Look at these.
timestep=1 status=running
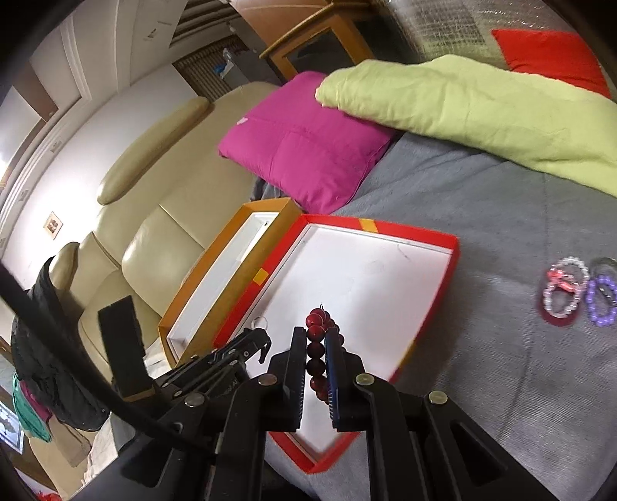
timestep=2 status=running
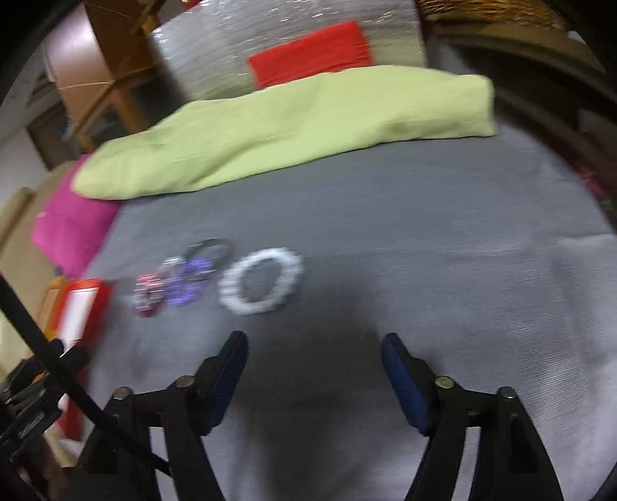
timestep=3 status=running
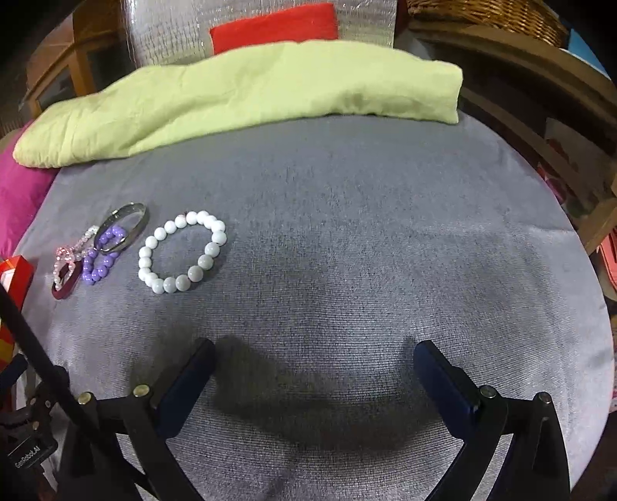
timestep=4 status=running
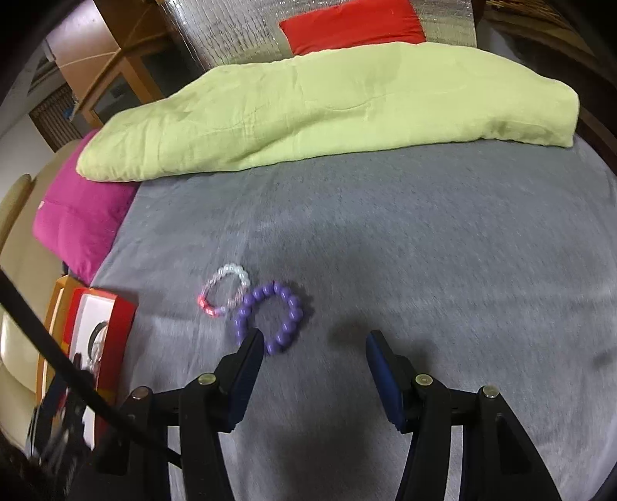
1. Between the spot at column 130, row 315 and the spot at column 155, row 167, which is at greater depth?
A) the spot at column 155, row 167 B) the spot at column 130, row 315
A) the spot at column 155, row 167
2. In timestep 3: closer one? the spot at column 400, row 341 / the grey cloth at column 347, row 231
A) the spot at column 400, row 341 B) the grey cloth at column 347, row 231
A) the spot at column 400, row 341
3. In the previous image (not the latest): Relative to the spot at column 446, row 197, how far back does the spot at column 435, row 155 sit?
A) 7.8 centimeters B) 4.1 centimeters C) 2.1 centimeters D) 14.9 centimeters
B) 4.1 centimeters
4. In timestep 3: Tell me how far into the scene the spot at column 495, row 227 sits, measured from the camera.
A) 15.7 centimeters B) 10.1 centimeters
A) 15.7 centimeters
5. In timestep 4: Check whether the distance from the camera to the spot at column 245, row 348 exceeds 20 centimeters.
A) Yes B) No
B) No
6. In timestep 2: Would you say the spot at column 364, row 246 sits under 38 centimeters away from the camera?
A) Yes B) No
A) Yes
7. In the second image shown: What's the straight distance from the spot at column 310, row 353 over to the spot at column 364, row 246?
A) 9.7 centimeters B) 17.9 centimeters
A) 9.7 centimeters
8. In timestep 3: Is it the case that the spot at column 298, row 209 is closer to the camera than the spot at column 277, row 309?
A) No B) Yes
A) No
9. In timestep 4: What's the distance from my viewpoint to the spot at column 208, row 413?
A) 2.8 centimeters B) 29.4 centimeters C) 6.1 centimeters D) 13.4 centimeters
C) 6.1 centimeters
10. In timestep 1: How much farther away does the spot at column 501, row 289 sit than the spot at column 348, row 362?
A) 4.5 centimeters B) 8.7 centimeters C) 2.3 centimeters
B) 8.7 centimeters
